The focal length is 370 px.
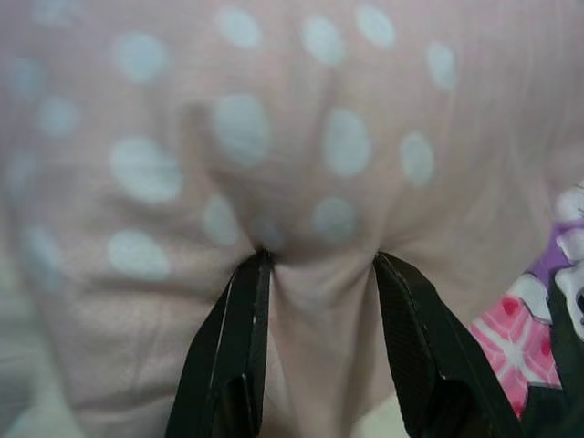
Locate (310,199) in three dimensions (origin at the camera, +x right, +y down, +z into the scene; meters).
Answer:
(0.004, -0.004, 0.086)

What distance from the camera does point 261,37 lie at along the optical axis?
7.4 cm

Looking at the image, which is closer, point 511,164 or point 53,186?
point 53,186

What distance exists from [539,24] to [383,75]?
73 millimetres

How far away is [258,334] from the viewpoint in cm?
8.1

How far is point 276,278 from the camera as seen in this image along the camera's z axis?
0.340 ft

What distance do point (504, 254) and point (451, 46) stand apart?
0.329 ft

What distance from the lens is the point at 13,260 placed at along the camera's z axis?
8.3 cm

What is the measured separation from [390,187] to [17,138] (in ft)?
0.278

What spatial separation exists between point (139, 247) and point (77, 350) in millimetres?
28

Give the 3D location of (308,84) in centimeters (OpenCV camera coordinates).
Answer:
(0.3, -2.7, 7.6)

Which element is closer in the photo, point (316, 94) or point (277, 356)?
point (316, 94)

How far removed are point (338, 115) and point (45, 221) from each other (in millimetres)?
67

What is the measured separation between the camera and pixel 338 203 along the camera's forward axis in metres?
0.088

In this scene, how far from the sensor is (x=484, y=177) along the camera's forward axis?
0.116 meters

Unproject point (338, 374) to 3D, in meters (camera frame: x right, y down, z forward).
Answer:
(0.014, 0.049, 0.114)

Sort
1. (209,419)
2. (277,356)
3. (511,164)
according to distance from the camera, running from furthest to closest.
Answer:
(511,164), (277,356), (209,419)

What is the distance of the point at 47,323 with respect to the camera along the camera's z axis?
3.31 inches

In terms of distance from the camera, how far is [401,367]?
86 mm

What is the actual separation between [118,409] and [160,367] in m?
0.014

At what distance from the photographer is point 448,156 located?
0.100 metres

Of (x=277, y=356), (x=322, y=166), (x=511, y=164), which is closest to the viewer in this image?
(x=322, y=166)
